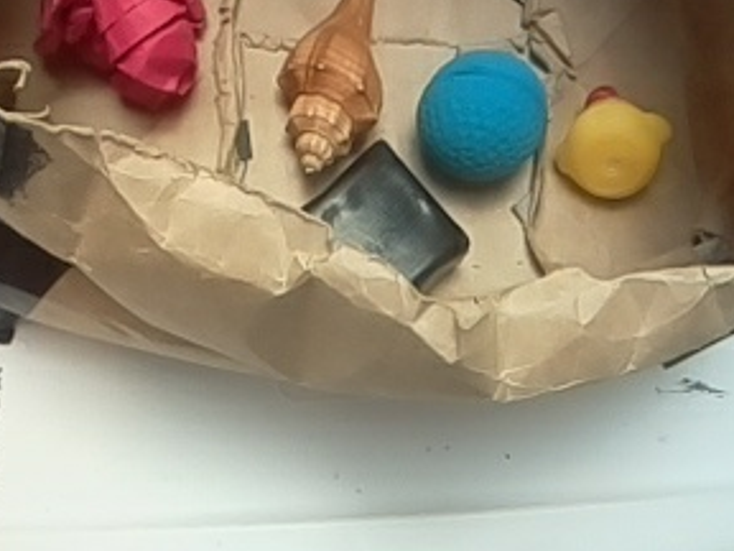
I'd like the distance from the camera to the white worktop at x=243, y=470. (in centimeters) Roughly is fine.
27
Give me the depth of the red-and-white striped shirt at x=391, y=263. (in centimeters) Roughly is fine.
not visible
